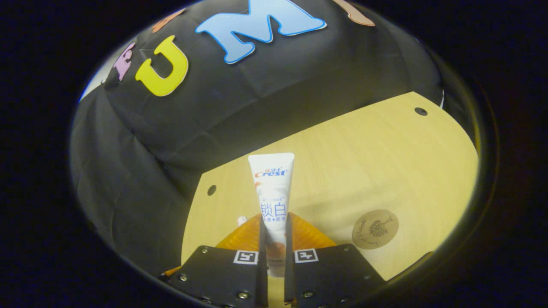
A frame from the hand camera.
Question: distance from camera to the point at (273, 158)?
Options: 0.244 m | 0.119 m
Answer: 0.119 m

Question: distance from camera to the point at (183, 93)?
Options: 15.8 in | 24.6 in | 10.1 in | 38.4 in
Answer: 15.8 in

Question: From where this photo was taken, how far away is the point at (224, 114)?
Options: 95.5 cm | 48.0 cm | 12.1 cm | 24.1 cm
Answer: 48.0 cm

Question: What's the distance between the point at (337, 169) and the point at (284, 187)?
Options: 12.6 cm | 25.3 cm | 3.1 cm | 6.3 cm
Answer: 25.3 cm

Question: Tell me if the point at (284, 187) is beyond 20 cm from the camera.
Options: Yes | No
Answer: No

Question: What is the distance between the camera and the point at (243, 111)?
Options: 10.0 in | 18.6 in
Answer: 18.6 in

